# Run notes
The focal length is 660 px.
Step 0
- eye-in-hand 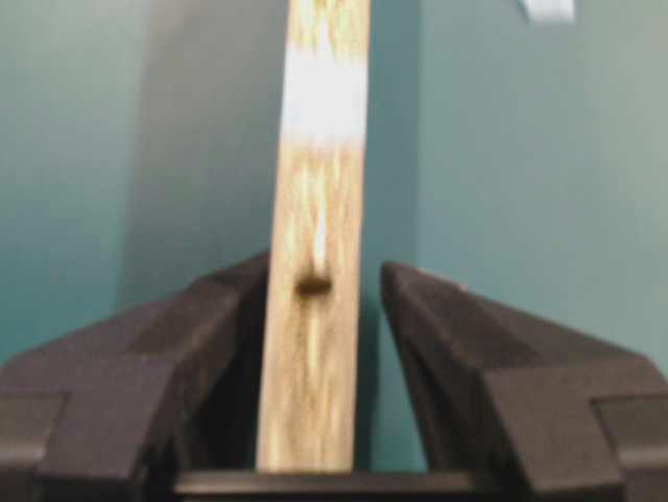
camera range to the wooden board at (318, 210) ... 118 mm
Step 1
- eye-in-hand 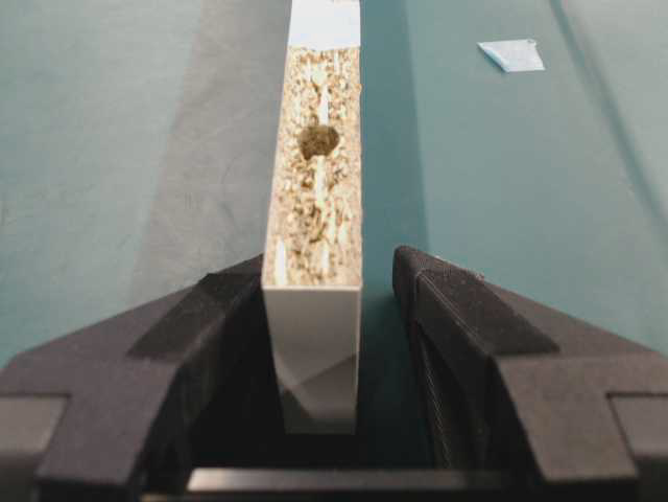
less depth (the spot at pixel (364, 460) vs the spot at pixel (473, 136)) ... the spot at pixel (364, 460)
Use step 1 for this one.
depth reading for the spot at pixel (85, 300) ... 157 mm
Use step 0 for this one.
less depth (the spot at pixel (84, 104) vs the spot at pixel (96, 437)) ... the spot at pixel (96, 437)
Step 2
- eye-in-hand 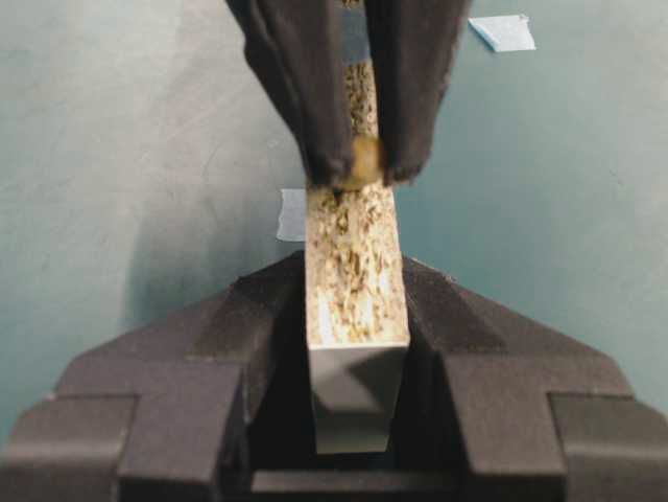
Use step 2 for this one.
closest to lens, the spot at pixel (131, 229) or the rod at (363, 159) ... the rod at (363, 159)
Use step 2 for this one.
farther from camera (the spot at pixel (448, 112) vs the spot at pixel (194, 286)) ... the spot at pixel (448, 112)
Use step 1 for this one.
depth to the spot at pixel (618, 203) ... 171 mm
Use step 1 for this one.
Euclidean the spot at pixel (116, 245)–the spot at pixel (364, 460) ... 80 mm
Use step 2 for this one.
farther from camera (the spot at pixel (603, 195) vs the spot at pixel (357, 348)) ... the spot at pixel (603, 195)
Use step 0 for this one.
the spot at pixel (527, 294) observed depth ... 186 mm
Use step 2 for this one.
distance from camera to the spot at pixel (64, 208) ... 186 mm
